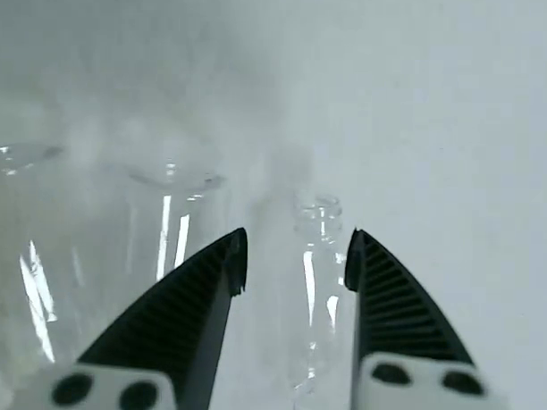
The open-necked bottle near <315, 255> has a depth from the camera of 7 inches.
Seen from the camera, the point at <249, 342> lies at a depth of 8 inches.
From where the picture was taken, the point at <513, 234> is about 8 inches away.
